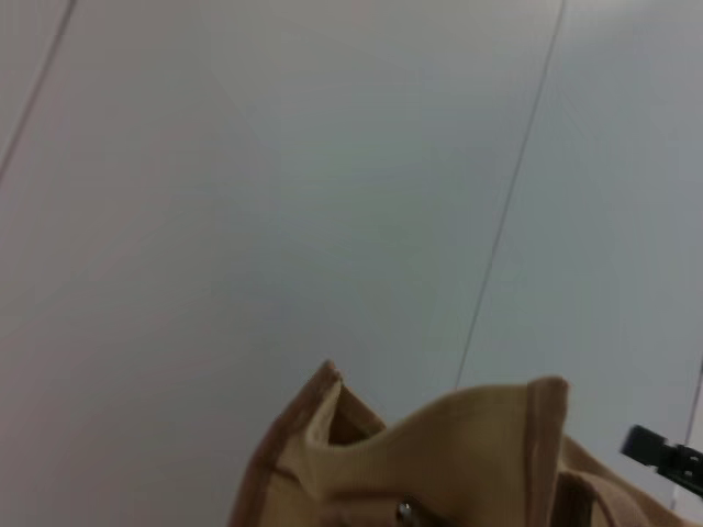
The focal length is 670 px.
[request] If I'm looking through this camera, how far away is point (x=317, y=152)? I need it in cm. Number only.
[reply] 51.7
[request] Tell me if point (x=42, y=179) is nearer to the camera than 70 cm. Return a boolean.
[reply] True
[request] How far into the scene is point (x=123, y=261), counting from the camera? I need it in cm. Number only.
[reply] 43.7
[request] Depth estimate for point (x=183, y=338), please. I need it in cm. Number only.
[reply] 46.4
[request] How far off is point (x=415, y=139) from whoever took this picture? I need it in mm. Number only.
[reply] 575
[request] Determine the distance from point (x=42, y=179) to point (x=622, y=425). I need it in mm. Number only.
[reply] 672
